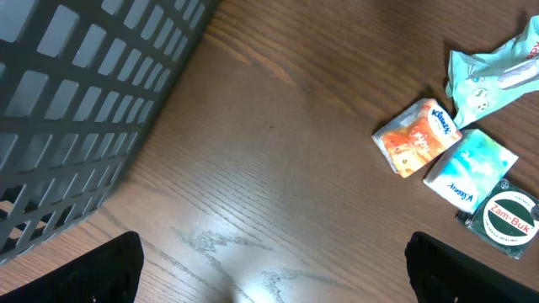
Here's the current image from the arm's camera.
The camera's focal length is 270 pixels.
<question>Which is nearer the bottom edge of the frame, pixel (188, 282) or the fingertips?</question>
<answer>Pixel (188, 282)</answer>
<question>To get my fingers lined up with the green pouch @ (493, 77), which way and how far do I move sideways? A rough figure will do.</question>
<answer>Right by 22 centimetres</answer>
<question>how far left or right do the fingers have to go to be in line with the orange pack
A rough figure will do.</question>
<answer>Right by 15 centimetres</answer>
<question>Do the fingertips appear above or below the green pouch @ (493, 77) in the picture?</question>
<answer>Below</answer>
